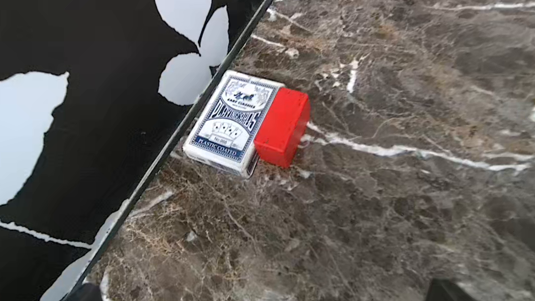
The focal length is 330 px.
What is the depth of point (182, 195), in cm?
29.6
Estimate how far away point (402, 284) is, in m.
0.222
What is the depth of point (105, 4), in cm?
29.4
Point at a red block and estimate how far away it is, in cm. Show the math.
Pixel: (282, 127)
Endpoints: (268, 163), (298, 91)
Size in pixels = sqrt((298 - 268)**2 + (163 - 91)**2) = 78 px
Actual size ~ 6.4 cm
Distance = focal length * actual size / size in pixels = 330 * 6.4 / 78 = 27.1 cm
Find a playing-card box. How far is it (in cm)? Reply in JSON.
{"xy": [230, 122], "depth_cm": 30.4}
